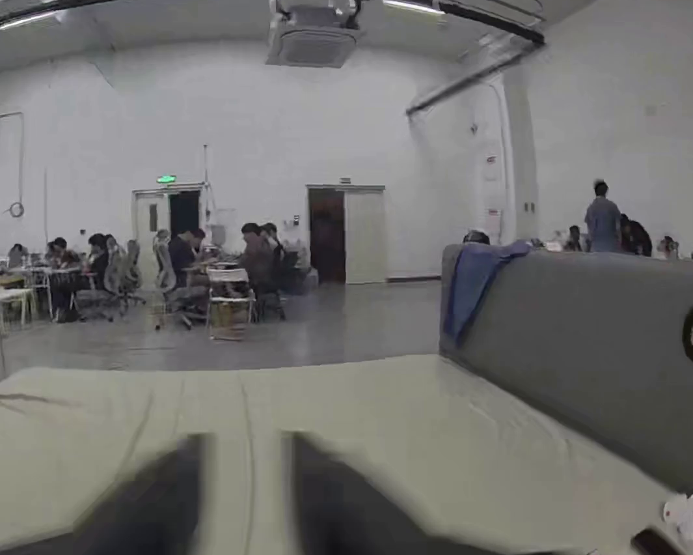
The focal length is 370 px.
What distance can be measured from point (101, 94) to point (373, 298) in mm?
6806

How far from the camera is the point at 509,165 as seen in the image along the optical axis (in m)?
7.522

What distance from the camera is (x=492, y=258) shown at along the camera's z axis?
134.3cm

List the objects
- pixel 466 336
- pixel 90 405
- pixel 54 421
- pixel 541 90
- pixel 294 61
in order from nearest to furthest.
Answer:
pixel 54 421, pixel 90 405, pixel 466 336, pixel 294 61, pixel 541 90

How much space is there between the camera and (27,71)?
5.137 m

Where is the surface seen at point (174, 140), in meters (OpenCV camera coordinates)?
(-3.307, -2.785, 6.474)

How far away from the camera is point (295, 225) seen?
743.7 cm

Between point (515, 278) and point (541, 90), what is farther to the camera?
point (541, 90)

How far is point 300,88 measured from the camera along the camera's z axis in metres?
7.155

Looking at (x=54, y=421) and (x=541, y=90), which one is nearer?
(x=54, y=421)

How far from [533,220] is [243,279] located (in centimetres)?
670.1

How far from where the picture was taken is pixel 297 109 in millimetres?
7187

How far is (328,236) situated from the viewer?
769.1 cm

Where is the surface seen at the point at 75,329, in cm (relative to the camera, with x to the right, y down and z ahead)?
(-331.4, 68.0, 371.2)

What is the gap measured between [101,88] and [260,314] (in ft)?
19.556

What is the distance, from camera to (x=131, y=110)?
6.111m

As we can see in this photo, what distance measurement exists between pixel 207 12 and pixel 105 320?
18.745ft

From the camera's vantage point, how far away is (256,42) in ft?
22.126

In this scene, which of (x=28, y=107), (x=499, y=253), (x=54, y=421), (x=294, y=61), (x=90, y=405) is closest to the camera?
(x=54, y=421)

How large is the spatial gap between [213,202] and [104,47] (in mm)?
3992

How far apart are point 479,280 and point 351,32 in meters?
3.545

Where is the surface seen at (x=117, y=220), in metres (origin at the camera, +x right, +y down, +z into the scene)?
(-4.451, -1.156, 6.257)

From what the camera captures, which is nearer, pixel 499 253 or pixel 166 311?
pixel 499 253
